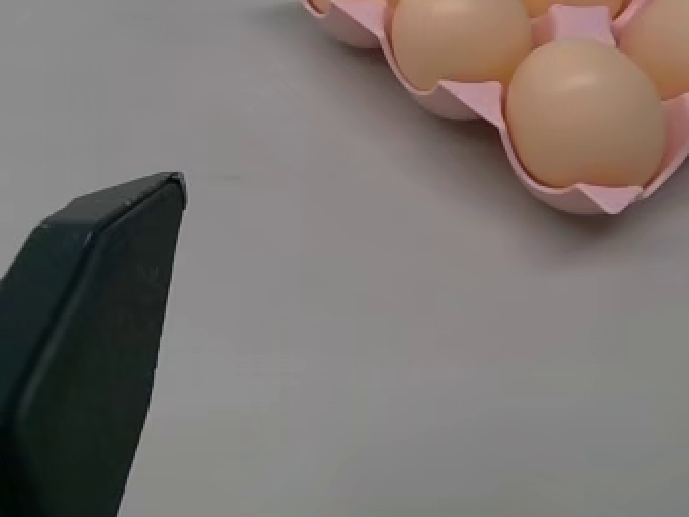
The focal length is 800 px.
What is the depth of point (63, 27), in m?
0.249
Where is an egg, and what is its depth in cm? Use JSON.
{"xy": [582, 108], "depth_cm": 19.1}
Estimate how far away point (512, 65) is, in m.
0.212
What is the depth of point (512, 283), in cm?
19.6
